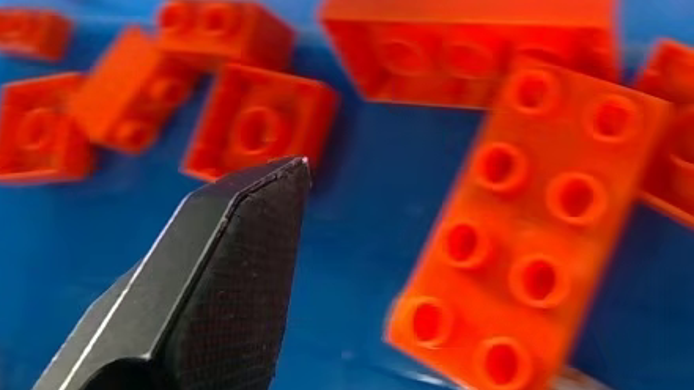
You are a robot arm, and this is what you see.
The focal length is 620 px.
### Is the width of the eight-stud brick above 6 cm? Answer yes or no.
no

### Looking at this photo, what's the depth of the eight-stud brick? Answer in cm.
The depth is 11.6 cm.

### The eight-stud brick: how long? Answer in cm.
Best guess, 6.2 cm.

